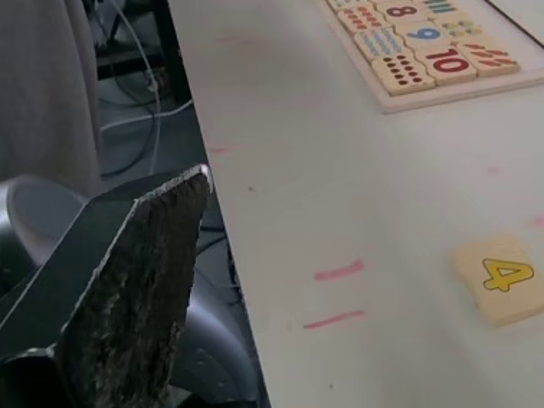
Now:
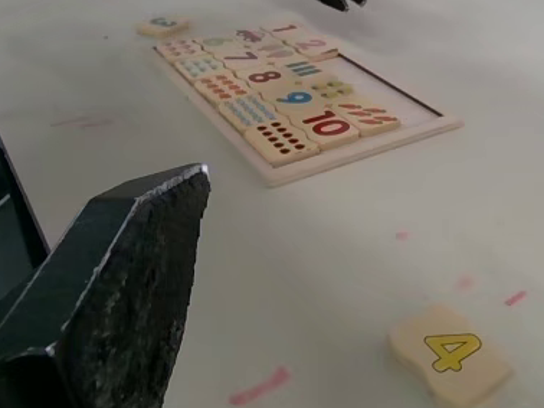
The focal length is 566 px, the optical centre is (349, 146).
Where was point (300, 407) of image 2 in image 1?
[366, 291]
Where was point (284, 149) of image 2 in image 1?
[402, 80]
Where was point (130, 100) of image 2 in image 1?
[282, 24]
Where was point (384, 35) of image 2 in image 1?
out of view
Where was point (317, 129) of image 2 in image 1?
[437, 65]
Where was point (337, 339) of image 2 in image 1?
[409, 247]
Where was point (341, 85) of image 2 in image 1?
[471, 25]
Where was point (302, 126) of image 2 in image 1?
[425, 61]
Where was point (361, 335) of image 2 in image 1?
[431, 247]
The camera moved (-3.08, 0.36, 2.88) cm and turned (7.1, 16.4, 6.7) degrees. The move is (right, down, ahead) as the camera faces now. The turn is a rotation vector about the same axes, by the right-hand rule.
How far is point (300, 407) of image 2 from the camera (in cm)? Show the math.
In image 1: (366, 291)
Lens distortion: small
With the camera's turn undone = (366, 291) rotated by (-7.1, -16.4, -6.7) degrees = (221, 381)
Parallax in x = 221 - 300 = -79 px
Pixels from centre = 221 - 349 = -128 px
Depth = (focal length · move right - pixels from centre · move ahead) / parallax = (566 · (-3.08) - (-128) · 2.88) / (-79) = (-1743.28 - (-368.64)) / (-79) = -1374.64 / (-79) = 17.4 cm
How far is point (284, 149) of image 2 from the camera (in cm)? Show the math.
In image 1: (402, 80)
Lens distortion: small
With the camera's turn undone = (402, 80) rotated by (-7.1, -16.4, -6.7) degrees = (235, 154)
Parallax in x = 235 - 284 = -49 px
Pixels from centre = 235 - 349 = -114 px
Depth = (focal length · move right - pixels from centre · move ahead) / parallax = (566 · (-3.08) - (-114) · 2.88) / (-49) = (-1743.28 - (-328.32)) / (-49) = -1414.96 / (-49) = 28.9 cm
